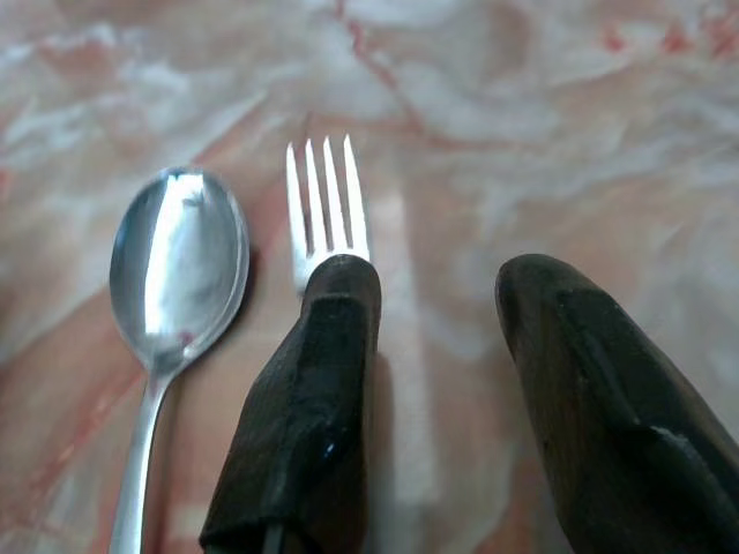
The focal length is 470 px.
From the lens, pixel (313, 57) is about 19.2cm away.
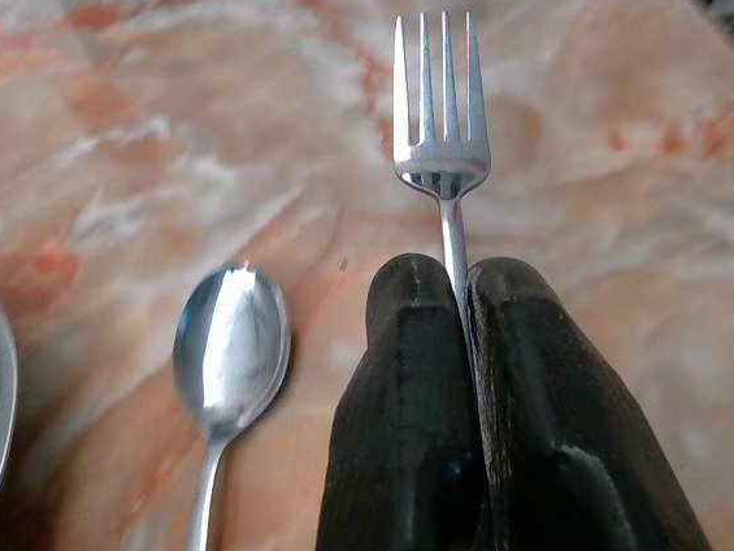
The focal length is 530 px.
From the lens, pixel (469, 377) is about 6.9cm away.
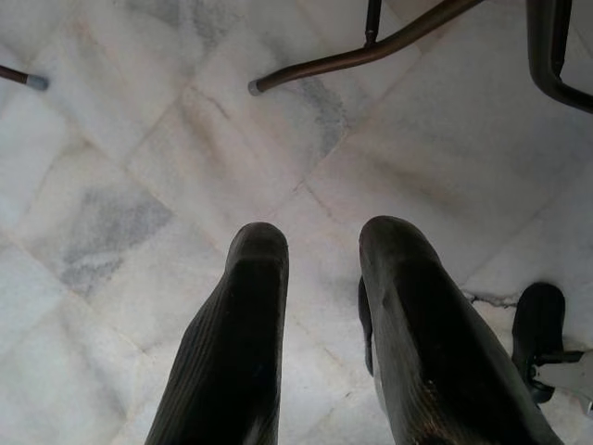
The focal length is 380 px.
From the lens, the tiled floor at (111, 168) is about 68.5cm away.
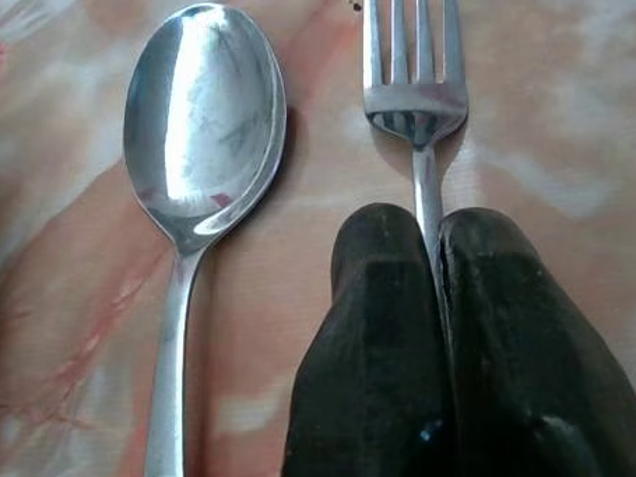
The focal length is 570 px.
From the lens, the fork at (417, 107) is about 11.7cm away.
